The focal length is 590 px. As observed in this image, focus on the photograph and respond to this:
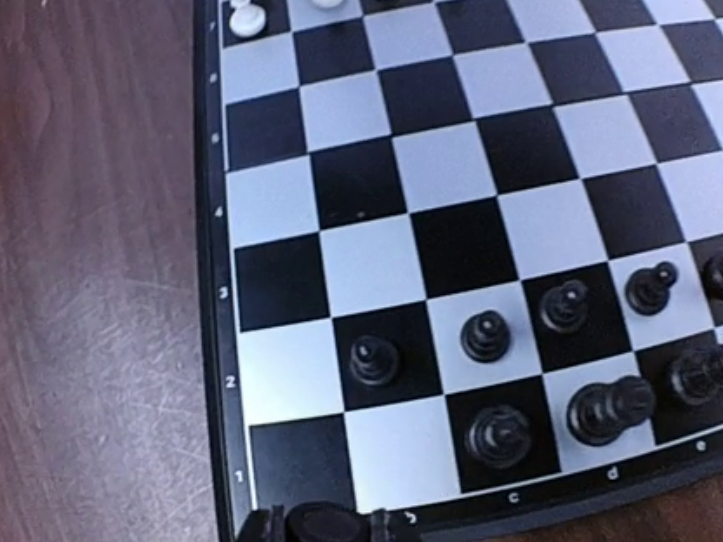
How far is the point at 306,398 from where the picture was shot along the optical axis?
0.185m

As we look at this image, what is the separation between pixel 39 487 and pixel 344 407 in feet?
0.426

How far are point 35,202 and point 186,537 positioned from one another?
0.545 ft

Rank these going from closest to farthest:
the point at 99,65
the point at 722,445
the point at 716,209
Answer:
the point at 722,445
the point at 716,209
the point at 99,65

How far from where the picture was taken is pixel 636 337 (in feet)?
0.582

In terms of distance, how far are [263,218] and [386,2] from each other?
0.112m

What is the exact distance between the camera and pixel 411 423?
0.585ft

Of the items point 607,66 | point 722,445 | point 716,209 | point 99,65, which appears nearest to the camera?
point 722,445

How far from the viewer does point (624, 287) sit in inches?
7.22

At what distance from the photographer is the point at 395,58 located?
8.90 inches

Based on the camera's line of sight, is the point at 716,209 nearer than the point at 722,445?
No

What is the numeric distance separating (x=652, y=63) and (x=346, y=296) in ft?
0.510

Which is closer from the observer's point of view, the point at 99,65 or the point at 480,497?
the point at 480,497

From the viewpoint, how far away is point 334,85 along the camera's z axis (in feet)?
0.738

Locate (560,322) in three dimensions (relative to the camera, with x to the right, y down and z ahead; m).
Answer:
(0.061, 0.016, 0.176)

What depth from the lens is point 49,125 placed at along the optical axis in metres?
0.261

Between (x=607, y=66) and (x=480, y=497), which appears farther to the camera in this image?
(x=607, y=66)

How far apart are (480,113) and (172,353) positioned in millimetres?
146

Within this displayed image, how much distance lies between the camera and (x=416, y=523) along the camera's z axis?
16.8 centimetres

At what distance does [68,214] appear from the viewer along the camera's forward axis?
0.789ft

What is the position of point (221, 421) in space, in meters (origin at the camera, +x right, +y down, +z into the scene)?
(-0.045, 0.050, 0.185)

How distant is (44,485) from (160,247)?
0.358 feet

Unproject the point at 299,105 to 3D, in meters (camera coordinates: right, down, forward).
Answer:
(-0.024, -0.065, 0.224)
